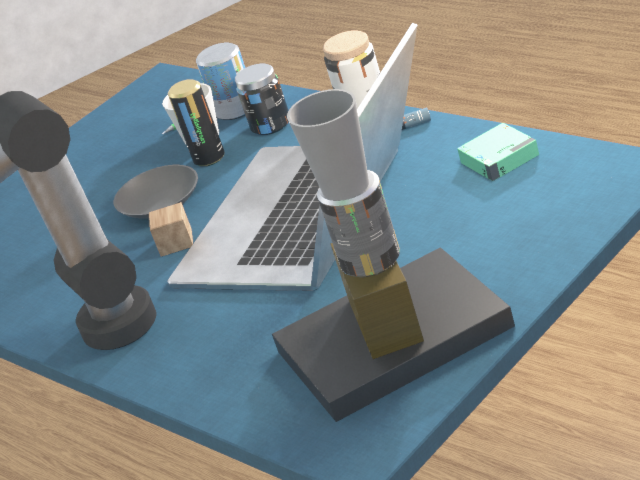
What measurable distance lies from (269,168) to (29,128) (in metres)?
0.525

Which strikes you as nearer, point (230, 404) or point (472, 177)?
point (230, 404)

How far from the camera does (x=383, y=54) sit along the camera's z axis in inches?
174.98

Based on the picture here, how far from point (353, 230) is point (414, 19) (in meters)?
3.045

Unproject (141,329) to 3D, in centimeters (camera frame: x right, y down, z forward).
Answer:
(-24.0, 12.0, 191.8)

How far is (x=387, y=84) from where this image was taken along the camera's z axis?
76.17 inches

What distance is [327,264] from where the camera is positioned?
1.919 meters

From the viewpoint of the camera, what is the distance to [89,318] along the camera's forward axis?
1933 millimetres

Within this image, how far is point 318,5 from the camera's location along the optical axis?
488.3cm

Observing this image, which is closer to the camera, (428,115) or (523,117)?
(428,115)

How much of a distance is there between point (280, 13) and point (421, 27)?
0.609m

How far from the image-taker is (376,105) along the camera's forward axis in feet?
6.263

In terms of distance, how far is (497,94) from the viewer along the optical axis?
13.268 feet

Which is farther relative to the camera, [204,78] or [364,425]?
[204,78]

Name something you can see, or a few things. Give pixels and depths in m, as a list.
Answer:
- box [383,310]: 1.665 m
- can [361,231]: 1.638 m

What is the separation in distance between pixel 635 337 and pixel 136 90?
3.933 ft

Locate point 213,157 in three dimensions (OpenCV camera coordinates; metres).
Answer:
(-0.168, -0.130, 2.257)

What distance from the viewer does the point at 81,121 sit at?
252.9cm
